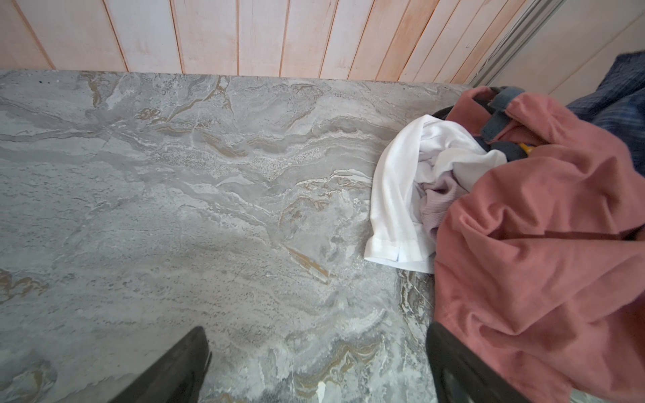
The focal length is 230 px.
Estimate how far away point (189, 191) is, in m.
0.220
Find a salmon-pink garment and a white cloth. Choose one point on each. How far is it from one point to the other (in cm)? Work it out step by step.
Salmon-pink garment: pixel (541, 266), depth ≈ 18.2 cm
White cloth: pixel (433, 147), depth ≈ 27.9 cm
Gap across the image ≈ 11.9 cm
Depth gap = 27.9 - 18.2 = 9.7 cm
Total distance = √(gap across the image² + depth gap²) = √(11.9² + 9.7²) = 15.4 cm
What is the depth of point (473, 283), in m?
0.215
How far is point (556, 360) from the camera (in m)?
0.187
